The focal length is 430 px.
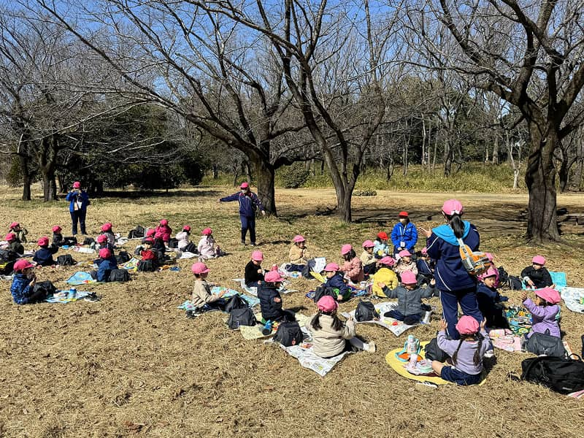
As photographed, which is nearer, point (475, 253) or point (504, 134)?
point (475, 253)

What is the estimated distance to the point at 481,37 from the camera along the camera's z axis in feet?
36.6

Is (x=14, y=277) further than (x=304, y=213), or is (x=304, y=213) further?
(x=304, y=213)

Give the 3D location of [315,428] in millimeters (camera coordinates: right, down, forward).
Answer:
(206, 1819, 3760)

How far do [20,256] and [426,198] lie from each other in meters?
22.1

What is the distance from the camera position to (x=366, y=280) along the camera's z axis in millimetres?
8211

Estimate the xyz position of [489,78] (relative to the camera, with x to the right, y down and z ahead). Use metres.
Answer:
(4.58, -3.26, 10.03)

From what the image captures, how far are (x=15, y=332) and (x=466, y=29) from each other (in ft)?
35.2

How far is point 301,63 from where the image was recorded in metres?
12.4

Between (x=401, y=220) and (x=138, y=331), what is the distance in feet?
19.4

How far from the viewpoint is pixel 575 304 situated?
6.73 m

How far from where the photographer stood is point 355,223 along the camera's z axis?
1568 centimetres

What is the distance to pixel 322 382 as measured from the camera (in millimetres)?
4523

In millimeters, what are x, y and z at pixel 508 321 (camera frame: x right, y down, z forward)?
(2951, 1398, 5895)

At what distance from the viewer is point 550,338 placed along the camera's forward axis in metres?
4.93

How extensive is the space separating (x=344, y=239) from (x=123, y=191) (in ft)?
79.9

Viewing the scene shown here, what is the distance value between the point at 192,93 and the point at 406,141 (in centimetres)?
2819

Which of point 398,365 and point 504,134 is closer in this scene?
point 398,365

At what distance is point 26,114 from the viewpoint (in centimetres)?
1759

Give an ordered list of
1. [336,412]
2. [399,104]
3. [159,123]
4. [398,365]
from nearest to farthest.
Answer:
1. [336,412]
2. [398,365]
3. [399,104]
4. [159,123]

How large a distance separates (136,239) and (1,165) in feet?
120

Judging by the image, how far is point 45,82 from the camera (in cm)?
1216

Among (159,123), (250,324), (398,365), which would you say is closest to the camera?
(398,365)
